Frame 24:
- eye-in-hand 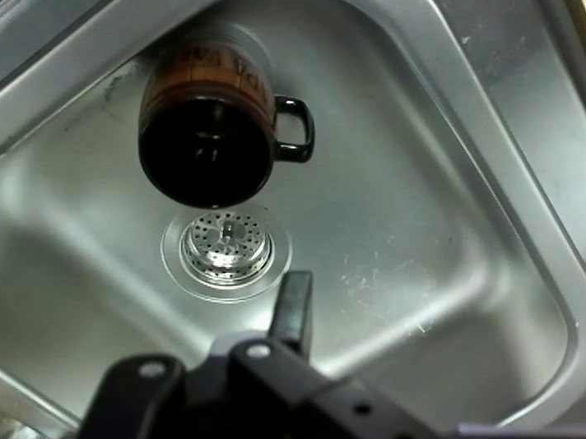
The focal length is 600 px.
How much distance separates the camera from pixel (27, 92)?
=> 331 millimetres
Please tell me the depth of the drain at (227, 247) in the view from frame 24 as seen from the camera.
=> 589 millimetres
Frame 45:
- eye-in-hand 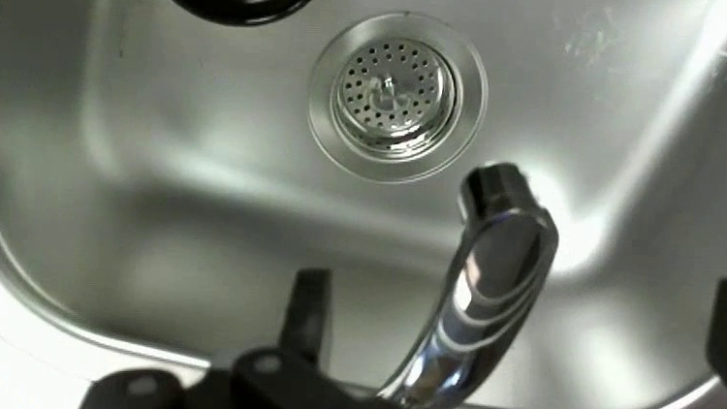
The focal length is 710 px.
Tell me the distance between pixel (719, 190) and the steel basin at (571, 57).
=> 136 millimetres
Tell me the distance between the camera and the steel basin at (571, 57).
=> 482 millimetres
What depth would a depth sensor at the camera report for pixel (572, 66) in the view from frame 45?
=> 485 millimetres
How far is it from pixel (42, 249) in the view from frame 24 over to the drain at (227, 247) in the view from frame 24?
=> 159 millimetres
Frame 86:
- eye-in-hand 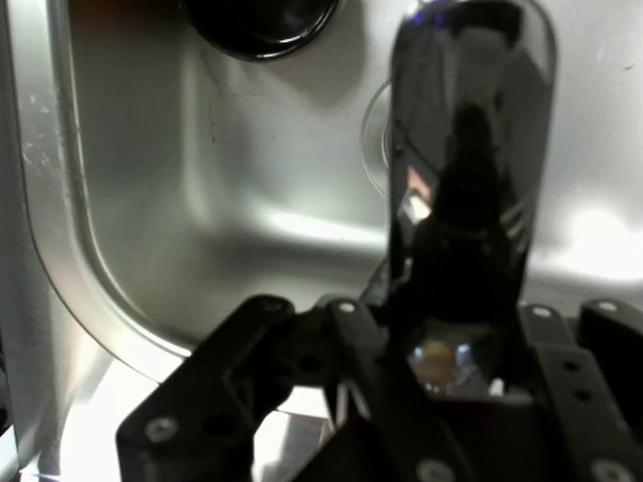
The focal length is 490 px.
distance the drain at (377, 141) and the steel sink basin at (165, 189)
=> 166 millimetres
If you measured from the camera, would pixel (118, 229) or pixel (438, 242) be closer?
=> pixel (438, 242)
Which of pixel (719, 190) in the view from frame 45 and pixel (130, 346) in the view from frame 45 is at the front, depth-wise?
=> pixel (130, 346) in the view from frame 45
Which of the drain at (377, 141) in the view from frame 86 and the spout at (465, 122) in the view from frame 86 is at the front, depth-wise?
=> the spout
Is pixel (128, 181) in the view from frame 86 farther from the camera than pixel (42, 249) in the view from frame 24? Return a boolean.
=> false
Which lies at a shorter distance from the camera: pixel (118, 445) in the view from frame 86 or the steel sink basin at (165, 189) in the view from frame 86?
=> pixel (118, 445) in the view from frame 86
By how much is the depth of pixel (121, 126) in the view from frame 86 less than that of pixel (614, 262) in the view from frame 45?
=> 254 millimetres
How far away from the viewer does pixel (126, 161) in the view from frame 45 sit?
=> 439 millimetres
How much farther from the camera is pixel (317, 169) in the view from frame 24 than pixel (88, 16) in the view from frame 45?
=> 143 millimetres
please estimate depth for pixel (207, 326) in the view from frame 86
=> 291 millimetres
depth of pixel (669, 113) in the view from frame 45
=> 504 millimetres
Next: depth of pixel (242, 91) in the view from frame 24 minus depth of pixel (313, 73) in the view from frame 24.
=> -101 millimetres
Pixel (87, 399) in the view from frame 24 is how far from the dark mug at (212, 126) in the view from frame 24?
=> 256 millimetres
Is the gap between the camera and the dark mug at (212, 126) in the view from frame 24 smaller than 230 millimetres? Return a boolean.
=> false
